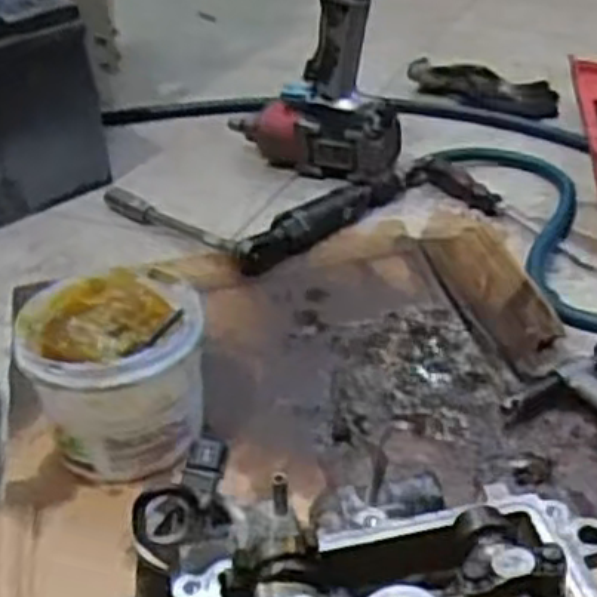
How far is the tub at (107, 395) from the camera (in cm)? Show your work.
Opposite edges: (109, 268), (109, 484)
Real size ≈ 15.1 cm
Size in the image = 484 - 268 = 216 px
Focal length ≈ 1010 px
Distance = focal length · real size / size in the image = 1010 · 15.1 / 216 = 70.6 cm
